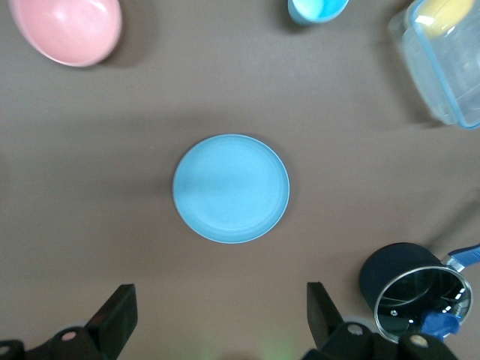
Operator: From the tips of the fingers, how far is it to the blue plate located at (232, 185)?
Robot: 35.9 cm
